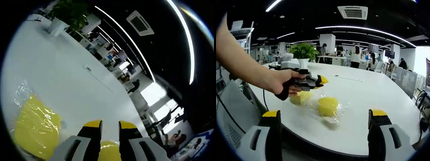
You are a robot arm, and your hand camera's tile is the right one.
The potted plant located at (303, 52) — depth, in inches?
30.4
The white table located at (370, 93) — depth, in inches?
15.4
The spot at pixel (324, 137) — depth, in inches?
6.6
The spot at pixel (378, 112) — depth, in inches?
3.2
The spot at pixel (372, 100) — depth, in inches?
12.9
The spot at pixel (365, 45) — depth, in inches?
208.2
